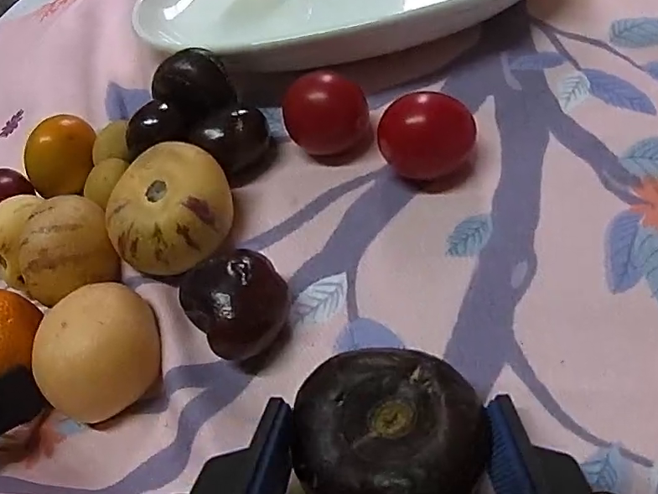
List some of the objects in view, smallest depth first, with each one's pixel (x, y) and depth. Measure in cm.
1. pale yellow round fruit: [95, 353]; 12.9 cm
2. pale yellow round fruit: [64, 247]; 14.4 cm
3. pale yellow round fruit: [172, 208]; 15.1 cm
4. red tomato: [423, 136]; 15.8 cm
5. red tomato: [325, 112]; 17.3 cm
6. pale yellow round fruit: [101, 180]; 17.9 cm
7. pale yellow round fruit: [111, 141]; 19.5 cm

